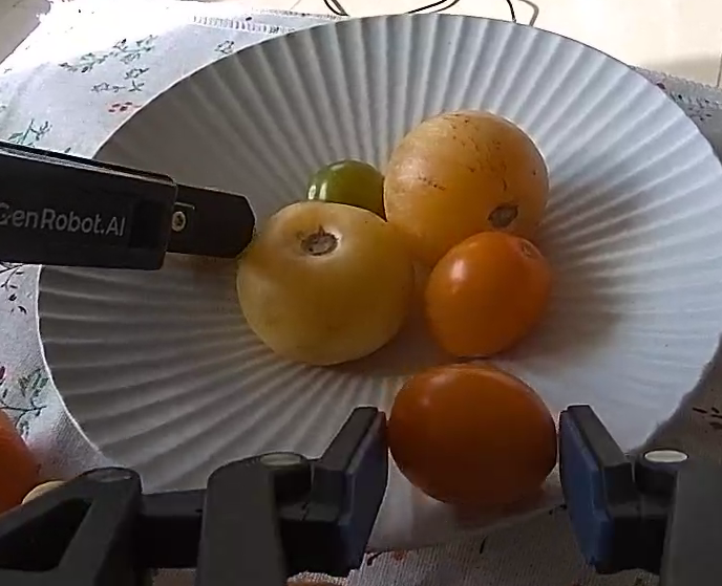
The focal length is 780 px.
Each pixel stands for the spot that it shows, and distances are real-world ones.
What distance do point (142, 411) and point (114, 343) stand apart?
0.090ft

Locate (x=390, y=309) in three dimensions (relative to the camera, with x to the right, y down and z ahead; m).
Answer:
(0.008, 0.004, 0.210)

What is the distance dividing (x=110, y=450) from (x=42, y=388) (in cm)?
7.8

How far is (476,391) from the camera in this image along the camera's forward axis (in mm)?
130

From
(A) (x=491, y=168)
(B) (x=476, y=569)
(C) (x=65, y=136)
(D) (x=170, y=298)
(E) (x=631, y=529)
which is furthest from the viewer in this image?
(C) (x=65, y=136)

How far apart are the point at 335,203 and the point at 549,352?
7.4 cm

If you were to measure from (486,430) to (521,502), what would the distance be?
2.0 centimetres

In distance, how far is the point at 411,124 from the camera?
27.6 cm

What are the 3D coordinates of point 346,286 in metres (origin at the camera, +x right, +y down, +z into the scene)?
(-0.004, -0.002, 0.206)

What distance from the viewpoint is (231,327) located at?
0.234 meters

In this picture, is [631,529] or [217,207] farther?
[217,207]

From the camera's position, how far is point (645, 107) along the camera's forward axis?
0.237m

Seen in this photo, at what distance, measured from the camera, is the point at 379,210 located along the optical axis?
24.3cm

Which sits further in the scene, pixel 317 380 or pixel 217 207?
pixel 317 380

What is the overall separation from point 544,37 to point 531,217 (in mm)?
86

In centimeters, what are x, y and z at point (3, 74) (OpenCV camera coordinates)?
(-19.9, -11.4, 38.5)

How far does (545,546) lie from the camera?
182mm

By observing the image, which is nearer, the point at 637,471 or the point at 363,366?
the point at 637,471

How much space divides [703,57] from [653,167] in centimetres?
73.0

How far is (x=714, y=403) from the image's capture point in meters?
0.199

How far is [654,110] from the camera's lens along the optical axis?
0.772 feet

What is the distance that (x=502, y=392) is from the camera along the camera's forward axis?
0.130 m

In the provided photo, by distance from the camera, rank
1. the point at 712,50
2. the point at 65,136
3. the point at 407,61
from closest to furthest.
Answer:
the point at 407,61, the point at 65,136, the point at 712,50
